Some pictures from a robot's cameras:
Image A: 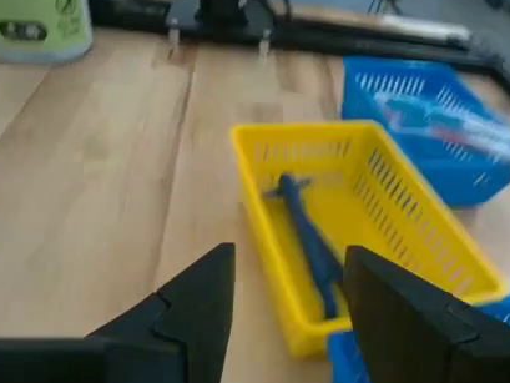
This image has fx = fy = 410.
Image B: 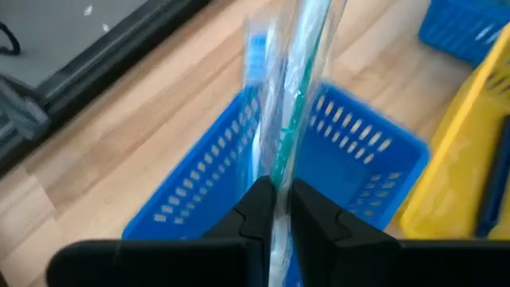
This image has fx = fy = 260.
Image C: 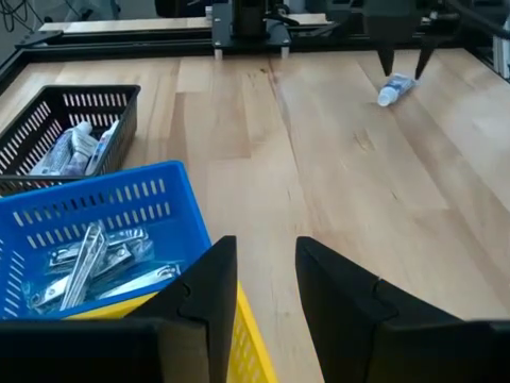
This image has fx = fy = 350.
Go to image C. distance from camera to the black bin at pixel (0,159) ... 299mm
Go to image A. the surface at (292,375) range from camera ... 212mm
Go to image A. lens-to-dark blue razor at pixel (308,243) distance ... 260mm
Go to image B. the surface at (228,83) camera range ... 230mm
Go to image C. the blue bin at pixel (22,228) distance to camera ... 258mm
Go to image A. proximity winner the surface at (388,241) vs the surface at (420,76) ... the surface at (388,241)
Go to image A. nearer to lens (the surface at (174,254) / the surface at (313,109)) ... the surface at (174,254)
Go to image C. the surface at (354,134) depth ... 405mm
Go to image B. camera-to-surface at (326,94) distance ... 166mm
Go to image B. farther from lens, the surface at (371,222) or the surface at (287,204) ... the surface at (371,222)
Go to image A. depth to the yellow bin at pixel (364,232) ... 288mm
